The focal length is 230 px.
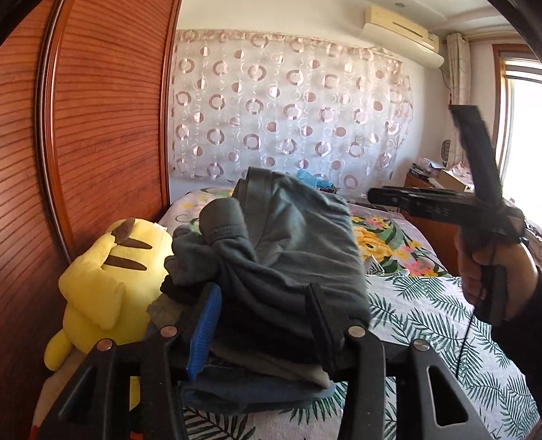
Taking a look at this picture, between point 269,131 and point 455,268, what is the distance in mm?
1817

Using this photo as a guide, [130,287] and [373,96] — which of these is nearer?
[130,287]

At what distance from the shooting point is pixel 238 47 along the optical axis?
4.799 feet

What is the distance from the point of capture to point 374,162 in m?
1.852

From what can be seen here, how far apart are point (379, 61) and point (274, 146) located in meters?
1.297

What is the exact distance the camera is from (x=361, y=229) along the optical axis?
3.708 ft

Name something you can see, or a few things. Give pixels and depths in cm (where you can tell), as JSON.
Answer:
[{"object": "circle-patterned curtain", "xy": [287, 113], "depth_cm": 171.6}, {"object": "window", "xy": [524, 149]}, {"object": "leaf-print sheet", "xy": [433, 336], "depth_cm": 25.9}, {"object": "wooden wardrobe", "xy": [68, 135]}, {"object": "yellow plush toy", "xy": [104, 281], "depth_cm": 32.0}, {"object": "grey-blue pants", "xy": [290, 244], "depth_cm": 19.9}]

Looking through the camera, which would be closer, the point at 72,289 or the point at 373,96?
the point at 72,289

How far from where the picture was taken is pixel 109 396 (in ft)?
0.120

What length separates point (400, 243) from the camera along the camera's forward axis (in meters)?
1.049

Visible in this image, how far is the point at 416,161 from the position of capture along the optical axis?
6.021 feet

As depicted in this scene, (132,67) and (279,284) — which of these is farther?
(132,67)

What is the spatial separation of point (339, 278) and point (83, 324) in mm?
413

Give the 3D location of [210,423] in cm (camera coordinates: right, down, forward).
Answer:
(-5.6, 19.5, 14.6)

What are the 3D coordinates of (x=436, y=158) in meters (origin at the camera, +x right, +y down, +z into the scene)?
(1.688, -0.658, 1.800)

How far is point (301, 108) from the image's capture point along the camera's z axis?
1.699m

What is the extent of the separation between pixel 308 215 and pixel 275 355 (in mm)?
151

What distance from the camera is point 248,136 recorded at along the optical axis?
1.788 m
